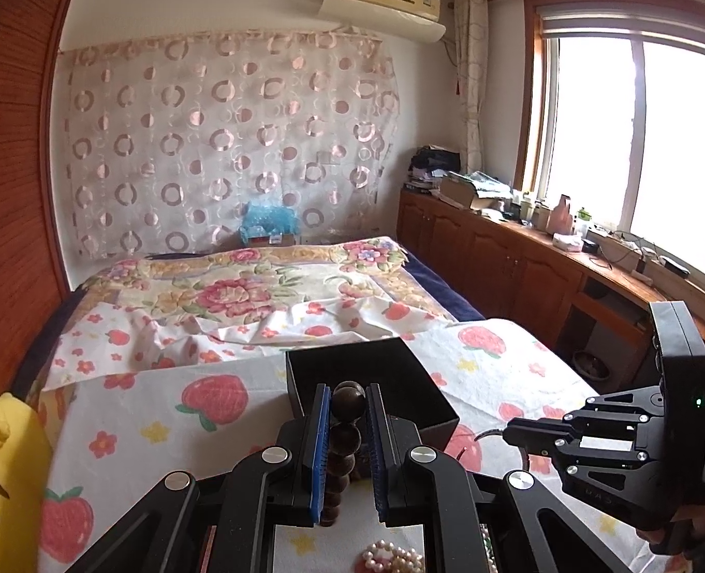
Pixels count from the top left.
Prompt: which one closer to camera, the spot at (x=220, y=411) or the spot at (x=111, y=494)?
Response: The spot at (x=111, y=494)

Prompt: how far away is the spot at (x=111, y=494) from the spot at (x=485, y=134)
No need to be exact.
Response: About 2.5 m

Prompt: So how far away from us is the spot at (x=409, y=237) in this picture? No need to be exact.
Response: About 2.3 m

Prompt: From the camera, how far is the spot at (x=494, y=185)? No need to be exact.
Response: About 1.7 m

